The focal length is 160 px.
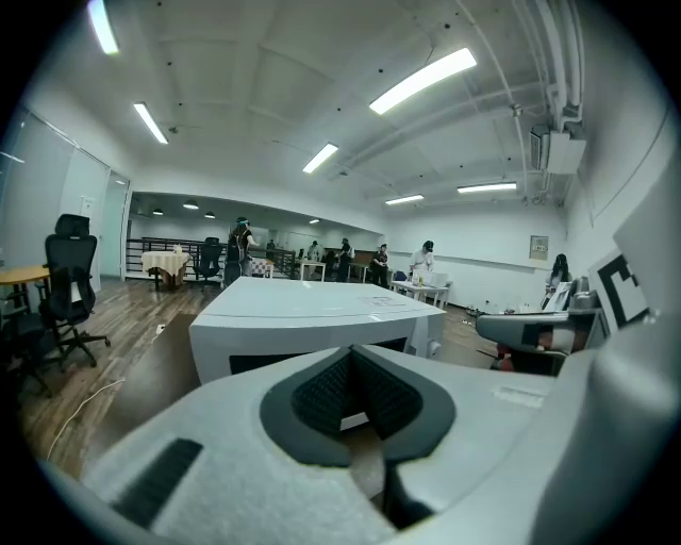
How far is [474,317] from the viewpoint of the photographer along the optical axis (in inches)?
131.53

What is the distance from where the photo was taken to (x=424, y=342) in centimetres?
28.2

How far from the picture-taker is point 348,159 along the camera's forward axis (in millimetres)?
3657

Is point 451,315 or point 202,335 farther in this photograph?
point 451,315

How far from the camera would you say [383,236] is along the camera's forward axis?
6380mm

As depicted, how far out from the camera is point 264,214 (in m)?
4.892

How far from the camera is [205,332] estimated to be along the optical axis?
13.3 centimetres

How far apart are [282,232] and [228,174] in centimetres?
250.9

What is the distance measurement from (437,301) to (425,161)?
3801 mm

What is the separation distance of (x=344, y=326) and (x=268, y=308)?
11.2 cm

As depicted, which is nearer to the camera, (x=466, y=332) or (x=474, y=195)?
(x=466, y=332)

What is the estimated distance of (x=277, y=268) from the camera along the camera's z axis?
5372mm

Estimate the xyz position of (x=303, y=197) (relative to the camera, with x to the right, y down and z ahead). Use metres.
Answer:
(-1.223, -2.158, 4.450)

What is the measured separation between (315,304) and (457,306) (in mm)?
5204

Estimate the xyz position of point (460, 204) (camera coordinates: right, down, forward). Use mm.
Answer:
(3460, -1969, 4049)

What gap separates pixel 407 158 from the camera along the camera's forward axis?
312.7cm

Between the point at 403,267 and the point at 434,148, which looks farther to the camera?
the point at 403,267

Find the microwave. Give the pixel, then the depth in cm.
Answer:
(310, 319), 20.5 cm
